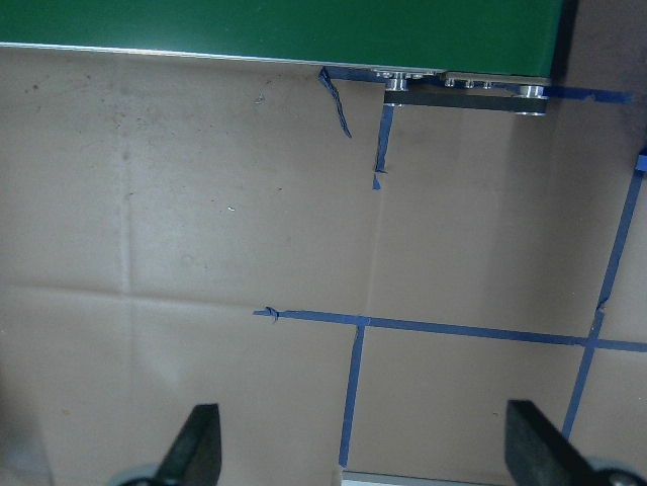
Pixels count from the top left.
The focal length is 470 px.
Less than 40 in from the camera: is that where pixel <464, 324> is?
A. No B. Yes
B
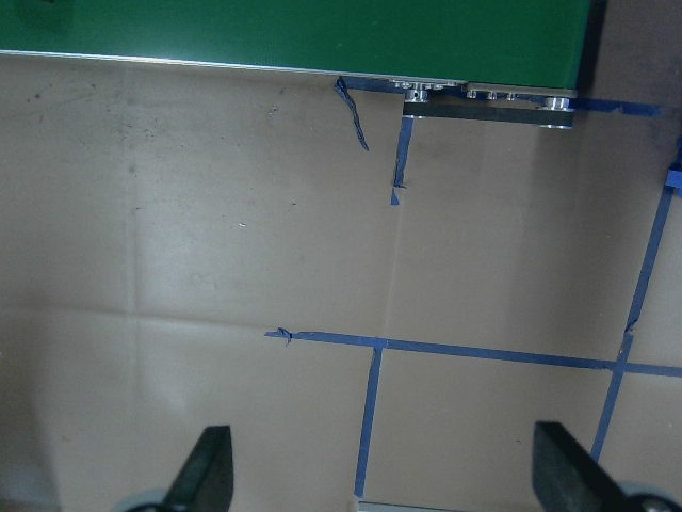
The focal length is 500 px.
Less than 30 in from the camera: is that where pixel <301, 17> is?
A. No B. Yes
B
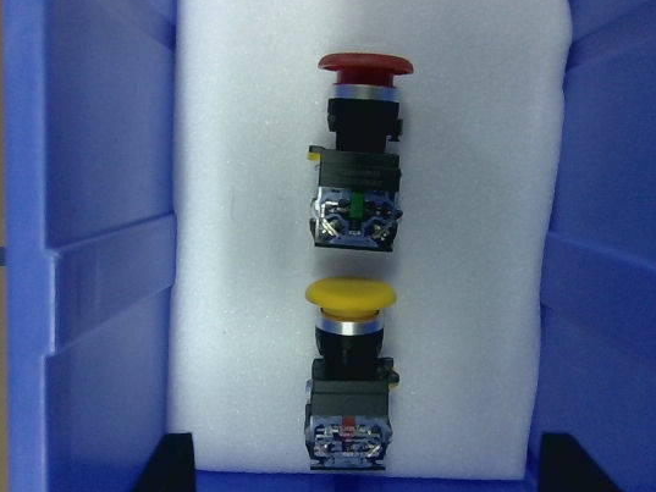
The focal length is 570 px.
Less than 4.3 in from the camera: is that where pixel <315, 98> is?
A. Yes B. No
B
